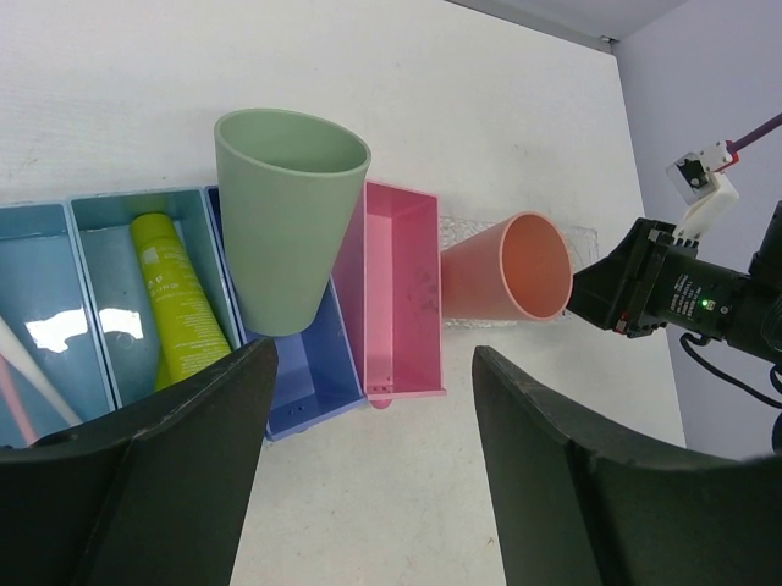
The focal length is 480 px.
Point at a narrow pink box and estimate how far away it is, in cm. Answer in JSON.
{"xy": [386, 269], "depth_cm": 44.7}
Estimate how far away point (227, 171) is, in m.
0.25
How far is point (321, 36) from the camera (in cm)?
44.5
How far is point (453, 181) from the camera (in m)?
0.52
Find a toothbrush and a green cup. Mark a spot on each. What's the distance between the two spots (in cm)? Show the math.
Toothbrush: pixel (20, 357), depth ≈ 25.7 cm
Green cup: pixel (286, 265), depth ≈ 27.8 cm
Offset across the image ≈ 14.9 cm
Depth offset = 27.8 − 25.7 = 2.1 cm
Distance = √(offset across the image² + depth offset²) = √(14.9² + 2.1²) = 15.0 cm
